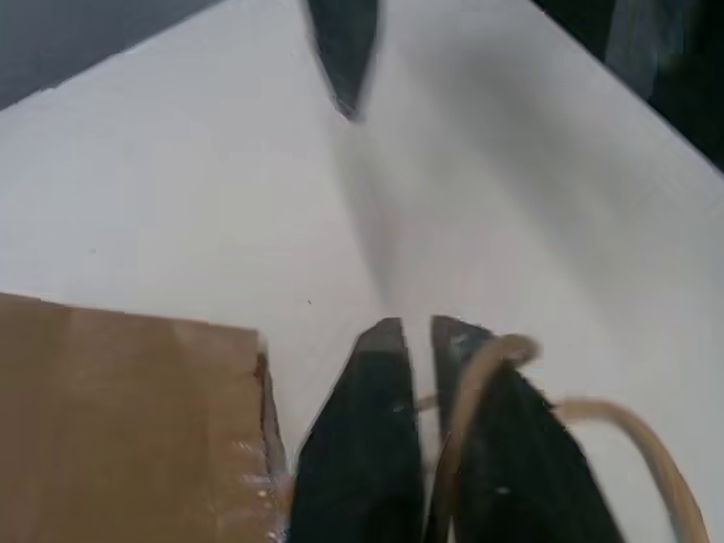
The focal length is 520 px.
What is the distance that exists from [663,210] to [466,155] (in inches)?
2.95

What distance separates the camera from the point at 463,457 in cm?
6.2

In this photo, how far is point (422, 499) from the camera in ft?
0.20

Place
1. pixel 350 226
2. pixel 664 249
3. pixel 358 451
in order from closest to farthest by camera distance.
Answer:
pixel 358 451 → pixel 664 249 → pixel 350 226

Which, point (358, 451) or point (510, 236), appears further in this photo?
point (510, 236)

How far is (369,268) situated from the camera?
0.622ft

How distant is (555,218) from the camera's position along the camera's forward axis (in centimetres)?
17.9

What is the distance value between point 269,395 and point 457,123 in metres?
0.14

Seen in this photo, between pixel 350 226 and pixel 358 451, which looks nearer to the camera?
pixel 358 451

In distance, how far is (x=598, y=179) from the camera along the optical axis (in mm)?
184

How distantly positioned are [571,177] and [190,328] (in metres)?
0.15

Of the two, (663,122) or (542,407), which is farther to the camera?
(663,122)

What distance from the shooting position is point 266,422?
0.542 feet

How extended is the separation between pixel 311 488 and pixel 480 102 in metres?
0.20

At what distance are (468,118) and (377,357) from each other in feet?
0.56

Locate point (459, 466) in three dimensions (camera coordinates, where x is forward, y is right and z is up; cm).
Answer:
(6.1, 1.2, -2.4)

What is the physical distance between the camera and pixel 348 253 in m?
0.20

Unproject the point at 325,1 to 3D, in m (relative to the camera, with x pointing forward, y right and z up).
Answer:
(0.123, -0.009, 0.063)

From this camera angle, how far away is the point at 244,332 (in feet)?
0.63

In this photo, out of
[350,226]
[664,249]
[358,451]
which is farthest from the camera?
[350,226]

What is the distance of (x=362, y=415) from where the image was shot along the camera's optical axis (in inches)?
2.66

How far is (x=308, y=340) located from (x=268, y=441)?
0.121 ft

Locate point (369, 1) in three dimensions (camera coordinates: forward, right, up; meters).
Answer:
(0.132, 0.002, 0.068)
